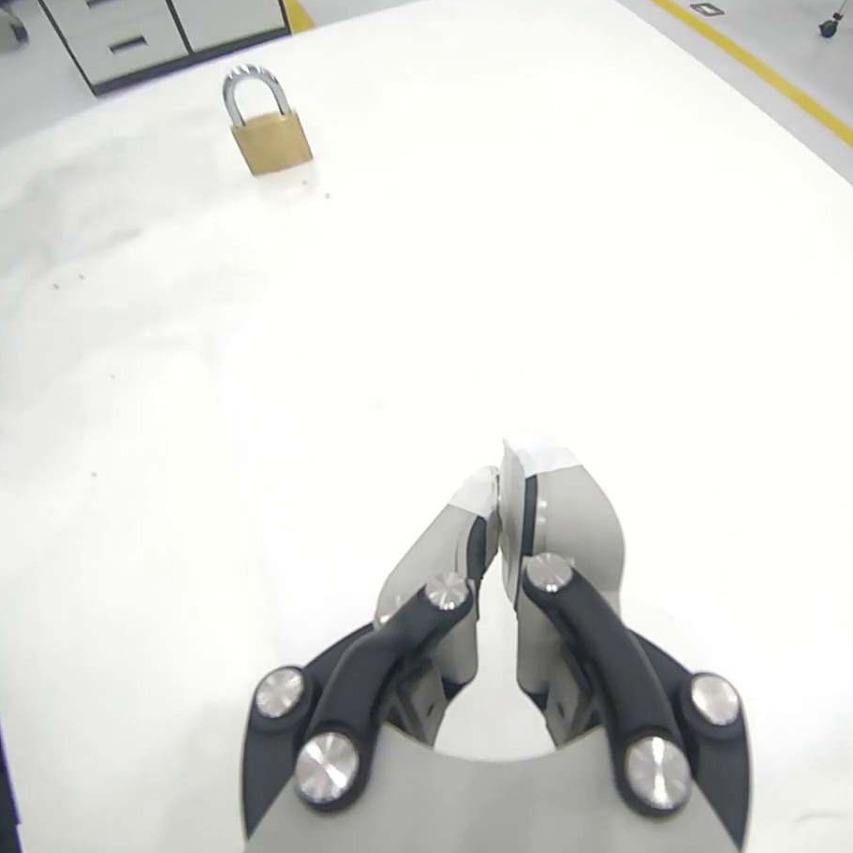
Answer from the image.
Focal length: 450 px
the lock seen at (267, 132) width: 4 cm
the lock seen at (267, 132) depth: 29 cm
